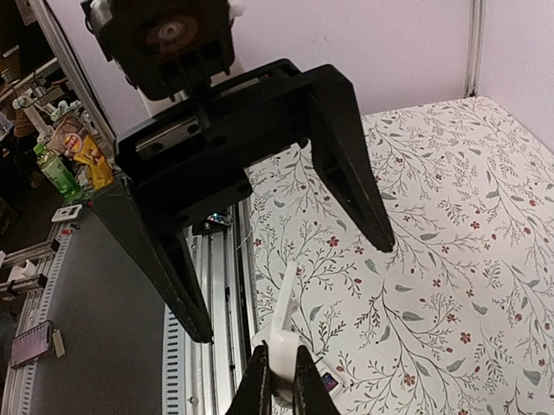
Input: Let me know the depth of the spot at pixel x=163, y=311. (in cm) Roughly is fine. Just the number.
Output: 45
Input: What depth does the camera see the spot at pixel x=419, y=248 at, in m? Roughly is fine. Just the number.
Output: 0.42
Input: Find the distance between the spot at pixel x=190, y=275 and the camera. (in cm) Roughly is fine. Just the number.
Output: 14
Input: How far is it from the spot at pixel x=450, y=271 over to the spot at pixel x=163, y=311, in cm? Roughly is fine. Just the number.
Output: 46
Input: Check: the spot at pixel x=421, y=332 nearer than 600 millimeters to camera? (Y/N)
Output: Y
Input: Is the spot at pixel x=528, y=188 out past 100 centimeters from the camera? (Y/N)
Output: N
